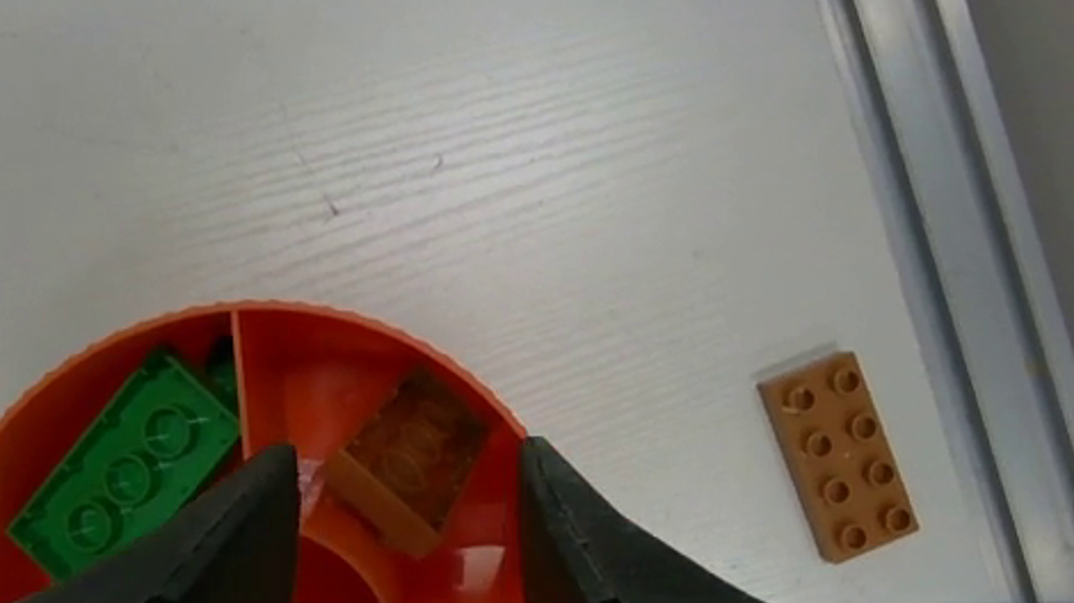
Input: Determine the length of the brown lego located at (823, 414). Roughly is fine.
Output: 64 millimeters
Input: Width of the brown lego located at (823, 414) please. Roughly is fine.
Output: 34 millimeters
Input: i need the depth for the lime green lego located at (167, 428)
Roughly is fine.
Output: 227 millimeters
